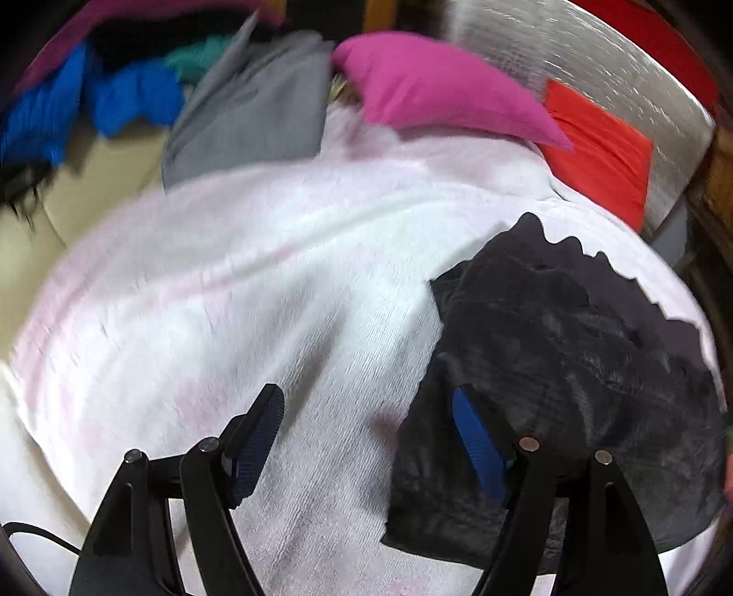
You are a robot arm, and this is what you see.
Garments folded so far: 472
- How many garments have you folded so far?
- 472 garments
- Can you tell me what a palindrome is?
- A palindrome is a word or phrase that reads the same forwards and backwards.
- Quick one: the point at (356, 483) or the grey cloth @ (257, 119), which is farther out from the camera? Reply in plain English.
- The more distant is the grey cloth @ (257, 119).
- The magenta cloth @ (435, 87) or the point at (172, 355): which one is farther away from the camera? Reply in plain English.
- The magenta cloth @ (435, 87) is deeper.
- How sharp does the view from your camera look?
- Somewhat soft and blurry
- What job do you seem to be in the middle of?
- Handling or folding laundry
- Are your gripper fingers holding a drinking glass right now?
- No, there is no drinking glass in your gripper.
